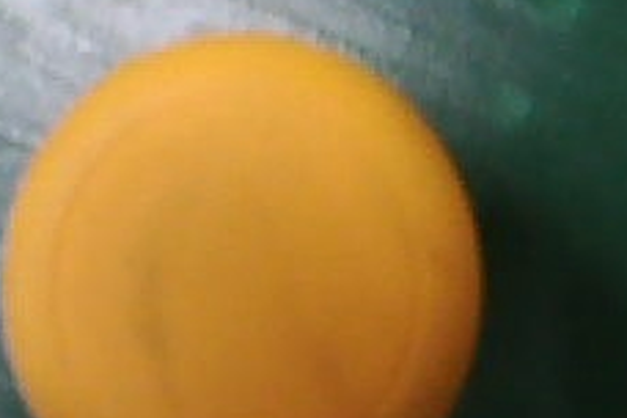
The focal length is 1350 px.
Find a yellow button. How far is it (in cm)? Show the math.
Position in the image: (240, 276)
Opposite edges: (4, 288), (479, 288)
Apparent size = 479 - 4 = 475 px
Physical size ≈ 4.2 cm
Depth = focal length * physical size / apparent size = 1350 * 4.2 / 475 = 11.9 cm
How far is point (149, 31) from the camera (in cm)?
18.1
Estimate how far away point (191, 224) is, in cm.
11.4
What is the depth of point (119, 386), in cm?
11.4
